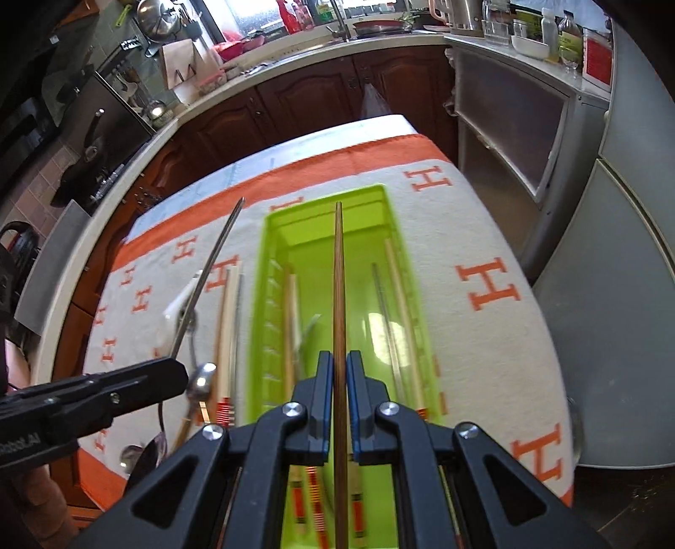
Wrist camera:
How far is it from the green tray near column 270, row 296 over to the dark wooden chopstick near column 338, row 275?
about 7.9 cm
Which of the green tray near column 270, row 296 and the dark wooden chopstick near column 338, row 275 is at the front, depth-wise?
the dark wooden chopstick
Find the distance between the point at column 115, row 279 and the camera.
about 38.8 cm
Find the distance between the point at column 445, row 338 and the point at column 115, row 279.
about 58.4 cm
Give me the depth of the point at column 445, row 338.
about 18.1 cm
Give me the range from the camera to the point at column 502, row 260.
about 19.8 cm
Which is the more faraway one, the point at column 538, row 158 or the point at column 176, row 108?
the point at column 176, row 108
